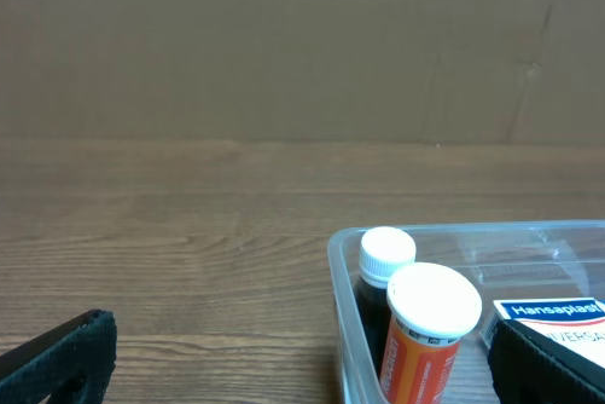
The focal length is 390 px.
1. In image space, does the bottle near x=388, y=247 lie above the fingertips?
Yes.
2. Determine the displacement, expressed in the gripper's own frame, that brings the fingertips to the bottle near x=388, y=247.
Right 4.6 centimeters, down 4.3 centimeters, forward 10.3 centimeters.
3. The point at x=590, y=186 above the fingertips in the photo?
Yes.
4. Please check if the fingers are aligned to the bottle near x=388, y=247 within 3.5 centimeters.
No.
